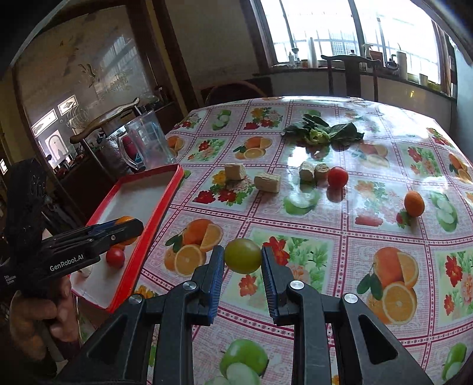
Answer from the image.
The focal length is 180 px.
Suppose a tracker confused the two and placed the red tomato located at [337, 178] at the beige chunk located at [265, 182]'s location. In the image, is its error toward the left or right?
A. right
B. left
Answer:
B.
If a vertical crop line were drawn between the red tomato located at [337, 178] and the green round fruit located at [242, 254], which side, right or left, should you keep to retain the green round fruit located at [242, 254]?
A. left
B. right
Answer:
A.
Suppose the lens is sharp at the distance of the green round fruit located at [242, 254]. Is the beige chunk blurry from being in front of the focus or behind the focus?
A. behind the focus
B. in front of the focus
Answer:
A.
